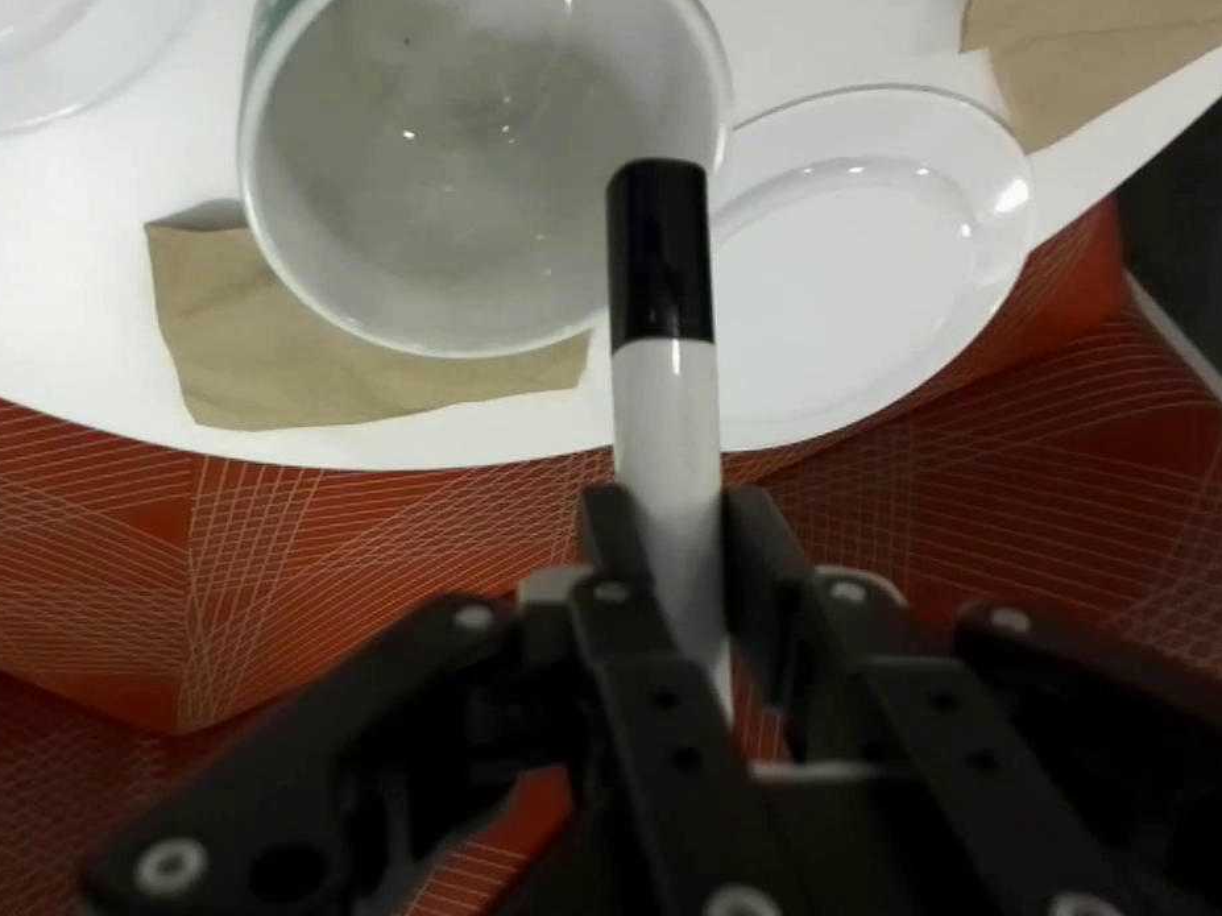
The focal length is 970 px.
the black cap real width (cm)	1.8
